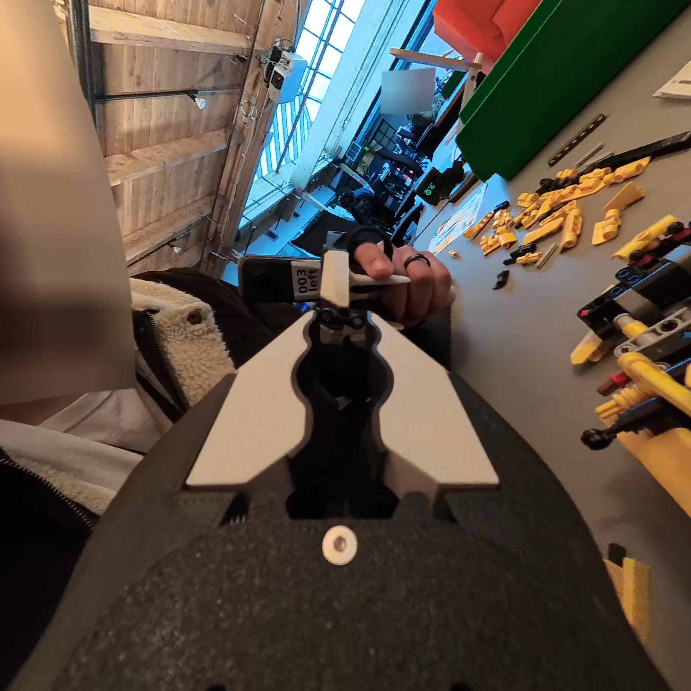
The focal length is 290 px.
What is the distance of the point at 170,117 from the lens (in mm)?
3535

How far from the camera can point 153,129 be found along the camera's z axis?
11.251ft

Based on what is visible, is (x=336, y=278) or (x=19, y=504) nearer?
(x=336, y=278)

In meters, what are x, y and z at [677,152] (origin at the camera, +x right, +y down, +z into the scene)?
(0.225, -0.131, 0.197)

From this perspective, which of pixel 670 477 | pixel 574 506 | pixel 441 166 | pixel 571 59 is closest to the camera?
pixel 574 506

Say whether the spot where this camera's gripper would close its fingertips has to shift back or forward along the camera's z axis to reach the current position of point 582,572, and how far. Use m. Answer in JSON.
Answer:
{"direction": "back", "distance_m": 0.103}

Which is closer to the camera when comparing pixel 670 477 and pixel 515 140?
pixel 670 477

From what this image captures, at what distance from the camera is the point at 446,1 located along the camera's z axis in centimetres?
69.0

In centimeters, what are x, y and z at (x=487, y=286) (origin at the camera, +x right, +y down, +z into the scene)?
(15.2, -6.3, 30.9)

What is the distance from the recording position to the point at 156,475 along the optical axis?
0.212ft

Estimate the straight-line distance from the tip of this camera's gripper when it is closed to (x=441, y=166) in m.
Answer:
1.171

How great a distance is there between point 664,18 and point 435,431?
0.506m

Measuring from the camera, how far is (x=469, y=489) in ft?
0.205

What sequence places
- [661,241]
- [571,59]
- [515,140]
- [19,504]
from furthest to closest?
[515,140], [571,59], [19,504], [661,241]

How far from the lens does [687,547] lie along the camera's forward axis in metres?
0.099

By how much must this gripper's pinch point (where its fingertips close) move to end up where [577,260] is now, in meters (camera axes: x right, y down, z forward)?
(0.176, -0.049, 0.067)

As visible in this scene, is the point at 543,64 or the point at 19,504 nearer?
the point at 19,504

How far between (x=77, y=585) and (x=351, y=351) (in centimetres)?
34.4

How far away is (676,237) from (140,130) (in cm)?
466.4

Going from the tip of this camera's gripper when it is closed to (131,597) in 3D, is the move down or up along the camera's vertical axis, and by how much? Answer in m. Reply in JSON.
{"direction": "down", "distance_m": 0.053}

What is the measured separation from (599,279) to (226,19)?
5.231 metres

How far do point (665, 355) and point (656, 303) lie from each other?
0.041 meters

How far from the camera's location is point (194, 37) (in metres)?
2.989

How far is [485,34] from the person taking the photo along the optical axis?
700 millimetres

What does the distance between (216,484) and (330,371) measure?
1.158ft

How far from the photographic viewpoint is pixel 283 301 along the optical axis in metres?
0.289

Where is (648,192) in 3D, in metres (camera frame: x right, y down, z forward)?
(0.207, -0.105, 0.199)
